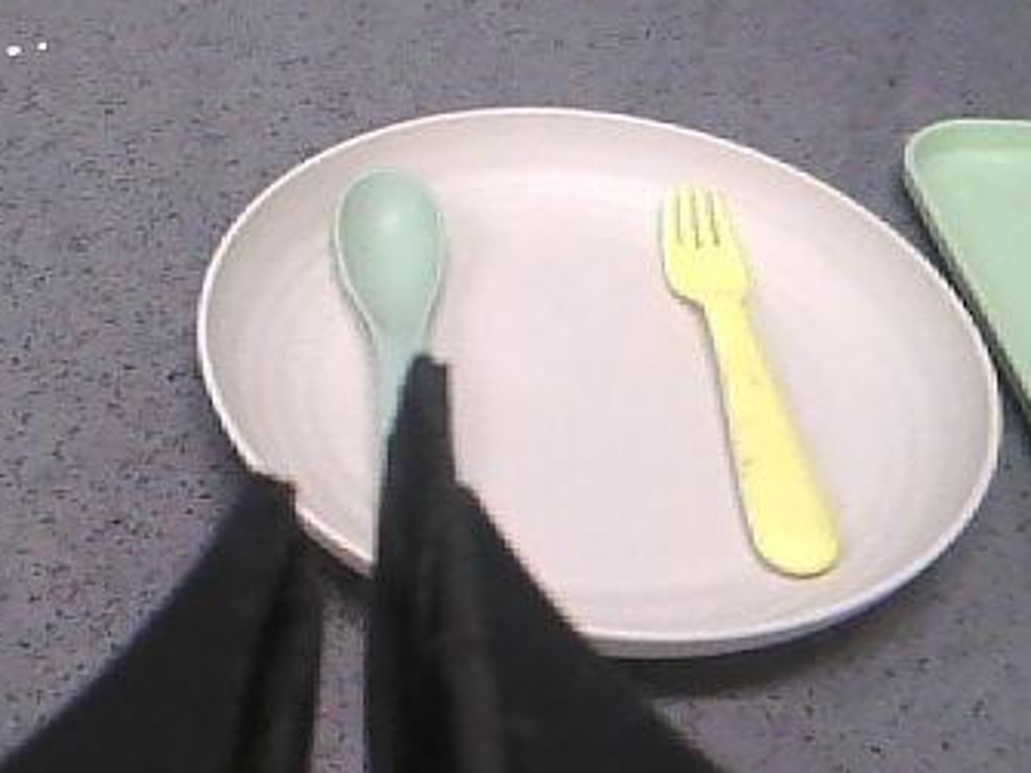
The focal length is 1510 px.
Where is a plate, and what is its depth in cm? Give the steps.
Pixel: (580, 374)
Endpoints: (221, 247), (977, 500)
Apparent size = √((977 - 221)² + (500 - 247)²) = 797 px
Real size ≈ 21.9 cm
Depth = focal length · real size / apparent size = 1510 · 21.9 / 797 = 41.5 cm
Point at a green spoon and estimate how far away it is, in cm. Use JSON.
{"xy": [389, 235], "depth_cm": 47.7}
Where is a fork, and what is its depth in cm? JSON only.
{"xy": [786, 512], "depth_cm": 40.3}
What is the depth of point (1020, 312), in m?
0.492
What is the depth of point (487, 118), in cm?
51.4
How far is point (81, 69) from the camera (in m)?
0.587
